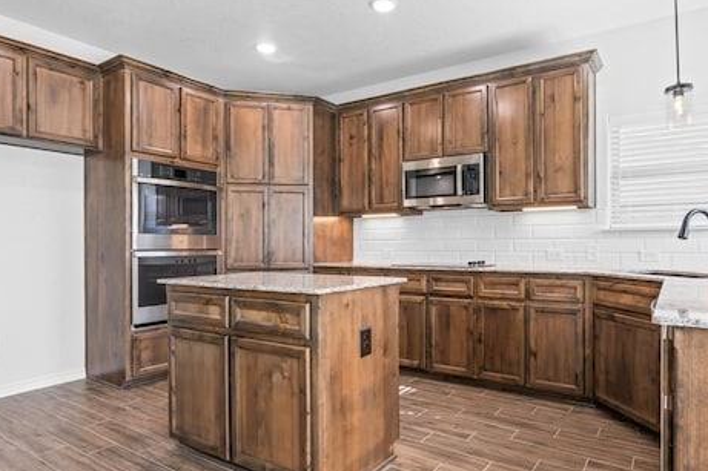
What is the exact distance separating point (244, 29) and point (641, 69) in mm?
3205

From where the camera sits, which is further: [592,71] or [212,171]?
[212,171]

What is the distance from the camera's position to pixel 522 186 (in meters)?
3.59

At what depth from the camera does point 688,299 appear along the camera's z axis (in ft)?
4.48

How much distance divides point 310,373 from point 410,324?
206 centimetres

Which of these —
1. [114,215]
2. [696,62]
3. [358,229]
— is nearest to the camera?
[696,62]

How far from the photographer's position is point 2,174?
3.78 meters

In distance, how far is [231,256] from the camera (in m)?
4.52

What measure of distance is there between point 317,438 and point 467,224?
9.25ft

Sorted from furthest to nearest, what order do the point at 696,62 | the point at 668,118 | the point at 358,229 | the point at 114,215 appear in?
1. the point at 358,229
2. the point at 114,215
3. the point at 696,62
4. the point at 668,118

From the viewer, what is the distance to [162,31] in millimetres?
3859

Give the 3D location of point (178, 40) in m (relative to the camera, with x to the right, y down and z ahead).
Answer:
(-1.47, -1.66, 4.02)

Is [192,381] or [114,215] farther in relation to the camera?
[114,215]

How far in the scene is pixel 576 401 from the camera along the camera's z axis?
303 cm

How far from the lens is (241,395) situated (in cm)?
221

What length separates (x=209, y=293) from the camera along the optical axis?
7.82 feet

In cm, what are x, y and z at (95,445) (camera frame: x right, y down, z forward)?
(-146, 121, 271)

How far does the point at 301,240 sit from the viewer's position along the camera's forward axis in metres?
4.72

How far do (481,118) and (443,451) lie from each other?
2.72m

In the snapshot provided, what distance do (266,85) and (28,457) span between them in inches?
155

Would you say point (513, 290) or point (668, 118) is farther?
point (513, 290)

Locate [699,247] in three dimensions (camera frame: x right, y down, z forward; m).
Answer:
(2.54, 0.09, 3.03)

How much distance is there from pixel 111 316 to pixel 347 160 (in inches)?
102
